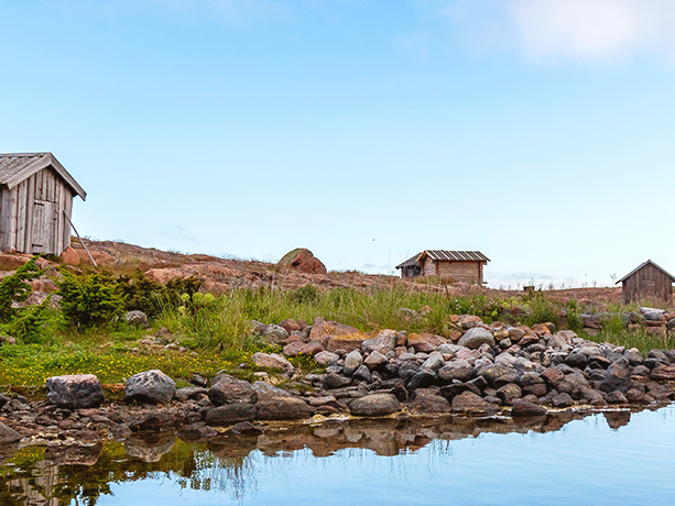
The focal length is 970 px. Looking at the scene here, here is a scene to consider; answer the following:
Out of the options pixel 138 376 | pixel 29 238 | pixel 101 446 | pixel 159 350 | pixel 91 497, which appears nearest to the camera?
pixel 91 497

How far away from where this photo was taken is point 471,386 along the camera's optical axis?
43.8ft

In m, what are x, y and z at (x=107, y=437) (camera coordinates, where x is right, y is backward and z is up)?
(-2.23, -10.19, -1.85)

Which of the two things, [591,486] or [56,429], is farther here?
[56,429]

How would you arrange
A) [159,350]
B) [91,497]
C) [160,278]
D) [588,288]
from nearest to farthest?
[91,497] → [159,350] → [160,278] → [588,288]

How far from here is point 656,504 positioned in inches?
277

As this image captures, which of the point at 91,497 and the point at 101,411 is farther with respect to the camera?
the point at 101,411

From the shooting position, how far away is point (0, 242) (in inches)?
1140

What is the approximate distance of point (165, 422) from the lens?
10964mm

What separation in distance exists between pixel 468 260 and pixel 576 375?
3057 centimetres

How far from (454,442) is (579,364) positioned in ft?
21.6

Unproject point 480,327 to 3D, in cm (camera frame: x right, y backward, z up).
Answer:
(266, -1740, -136)

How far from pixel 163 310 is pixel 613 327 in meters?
9.95

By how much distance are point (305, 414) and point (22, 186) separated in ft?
65.0

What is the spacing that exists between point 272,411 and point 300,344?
3.40 m

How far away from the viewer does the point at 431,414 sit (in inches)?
482

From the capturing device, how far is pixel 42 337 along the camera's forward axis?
13.8m

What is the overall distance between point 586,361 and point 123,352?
755 cm

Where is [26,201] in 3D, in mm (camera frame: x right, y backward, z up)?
(-8660, -29470, 1466)

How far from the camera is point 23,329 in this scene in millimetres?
13875

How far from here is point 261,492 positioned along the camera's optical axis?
7.73 meters

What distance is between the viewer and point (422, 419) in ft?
38.9

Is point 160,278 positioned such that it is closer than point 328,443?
No
